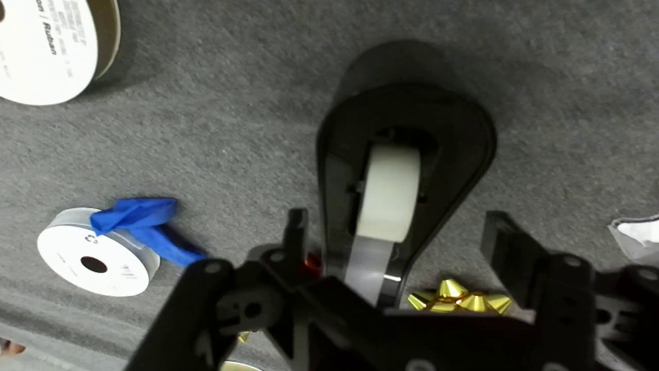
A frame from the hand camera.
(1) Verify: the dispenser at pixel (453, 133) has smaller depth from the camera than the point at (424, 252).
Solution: yes
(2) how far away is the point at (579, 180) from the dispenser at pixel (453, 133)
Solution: My estimate is 12.2 centimeters.
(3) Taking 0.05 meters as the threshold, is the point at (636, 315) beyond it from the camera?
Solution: yes
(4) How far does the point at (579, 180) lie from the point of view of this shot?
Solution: Somewhere near 20.8 centimeters.
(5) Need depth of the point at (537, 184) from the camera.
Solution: It's about 21.3 centimeters away.
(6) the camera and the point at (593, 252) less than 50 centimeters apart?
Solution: yes
